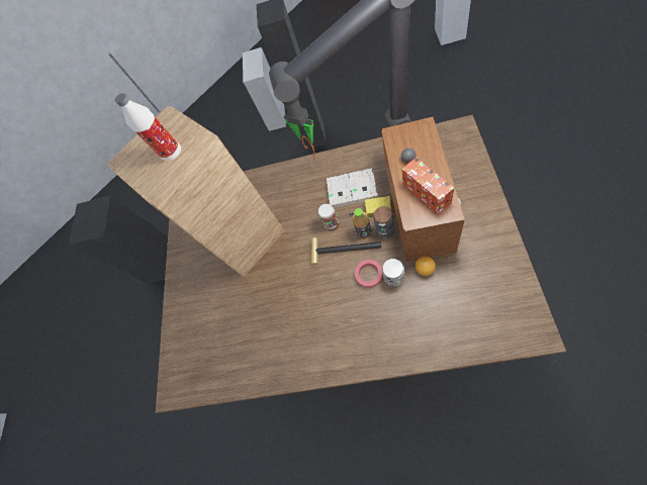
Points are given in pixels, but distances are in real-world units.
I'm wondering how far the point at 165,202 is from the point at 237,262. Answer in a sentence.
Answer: I get 0.47 m.
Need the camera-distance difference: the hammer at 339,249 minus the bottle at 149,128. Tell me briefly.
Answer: About 0.53 m further away.
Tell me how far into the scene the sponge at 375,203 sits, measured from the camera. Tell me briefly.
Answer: 1.53 m from the camera.
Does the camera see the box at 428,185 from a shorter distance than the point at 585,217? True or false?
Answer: True.
